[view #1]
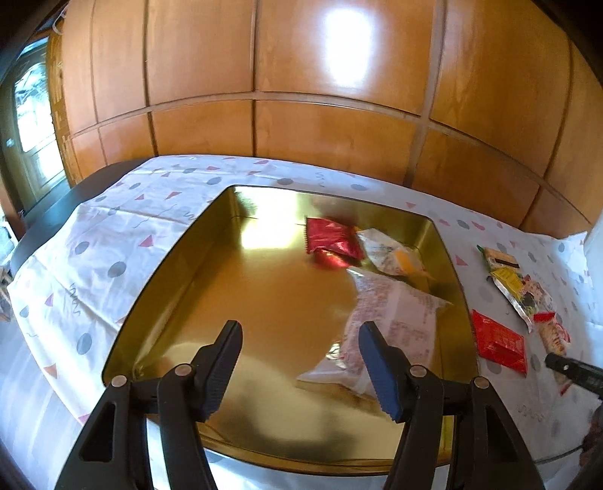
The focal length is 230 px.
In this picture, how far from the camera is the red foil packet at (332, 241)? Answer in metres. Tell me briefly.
Somewhere near 0.265 metres.
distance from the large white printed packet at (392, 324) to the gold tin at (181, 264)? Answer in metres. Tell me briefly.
Roughly 0.204 metres in a straight line.
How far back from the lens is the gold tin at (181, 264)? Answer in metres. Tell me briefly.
0.218 metres.
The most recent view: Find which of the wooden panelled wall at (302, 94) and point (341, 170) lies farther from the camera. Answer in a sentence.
Point (341, 170) is the more distant one.
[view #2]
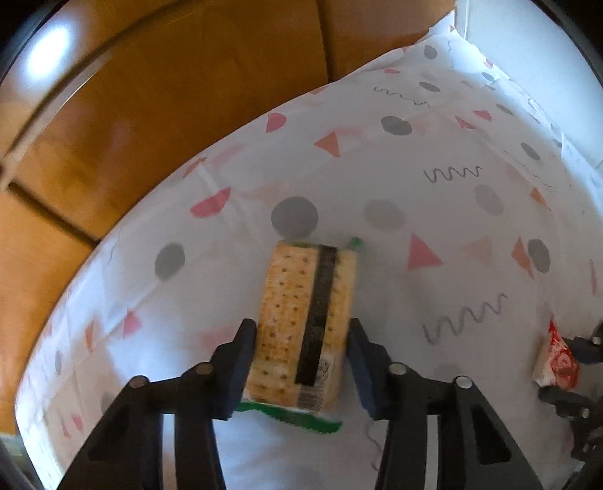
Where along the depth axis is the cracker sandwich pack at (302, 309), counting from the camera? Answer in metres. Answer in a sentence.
The camera is 0.113 metres from the cracker sandwich pack at (302, 309).
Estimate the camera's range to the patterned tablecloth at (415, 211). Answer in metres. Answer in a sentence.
The camera is 0.145 metres from the patterned tablecloth at (415, 211).
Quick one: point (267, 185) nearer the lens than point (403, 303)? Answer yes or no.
no
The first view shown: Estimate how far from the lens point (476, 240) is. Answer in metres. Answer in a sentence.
It's 0.347 metres away.
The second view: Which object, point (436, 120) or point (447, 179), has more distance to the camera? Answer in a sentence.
Point (436, 120) is deeper.
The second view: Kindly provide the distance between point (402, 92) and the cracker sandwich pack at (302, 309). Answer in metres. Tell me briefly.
Best guess: 0.279 metres.
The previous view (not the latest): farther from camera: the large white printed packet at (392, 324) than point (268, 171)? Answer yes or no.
no
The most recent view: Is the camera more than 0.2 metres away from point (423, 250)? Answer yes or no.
no
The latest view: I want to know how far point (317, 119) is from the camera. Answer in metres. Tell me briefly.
Maybe 0.198 metres.
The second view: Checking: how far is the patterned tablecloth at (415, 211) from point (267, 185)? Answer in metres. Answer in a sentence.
The distance is about 0.112 metres.
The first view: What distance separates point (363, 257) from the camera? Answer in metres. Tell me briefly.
Somewhere near 0.270 metres.
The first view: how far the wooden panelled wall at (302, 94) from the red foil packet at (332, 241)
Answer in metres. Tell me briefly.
Best guess: 0.382 metres.
